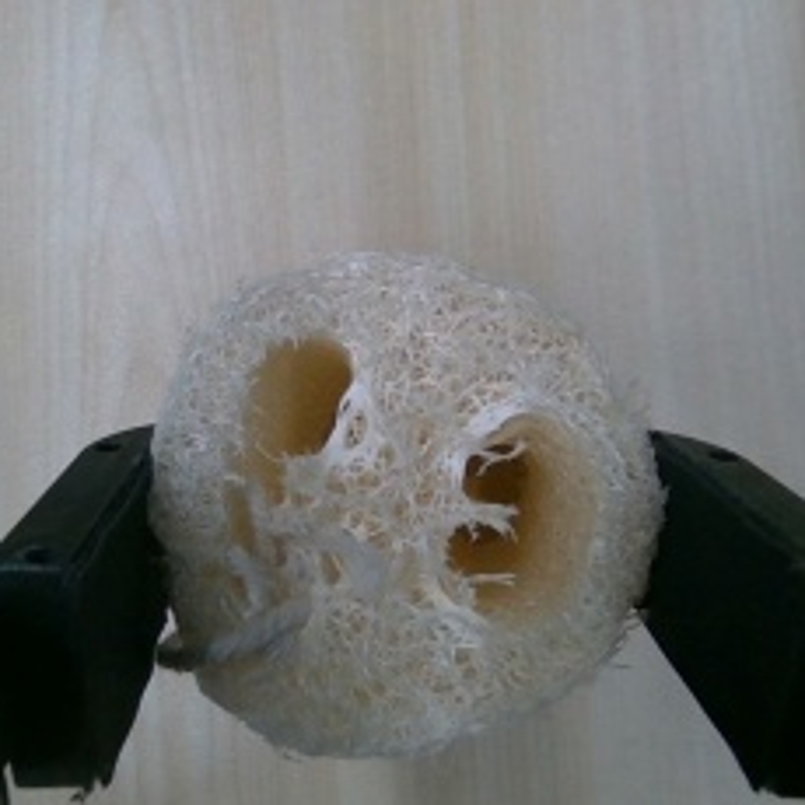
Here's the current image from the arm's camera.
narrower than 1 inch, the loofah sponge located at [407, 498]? no
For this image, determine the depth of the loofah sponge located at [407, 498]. 3.0 inches
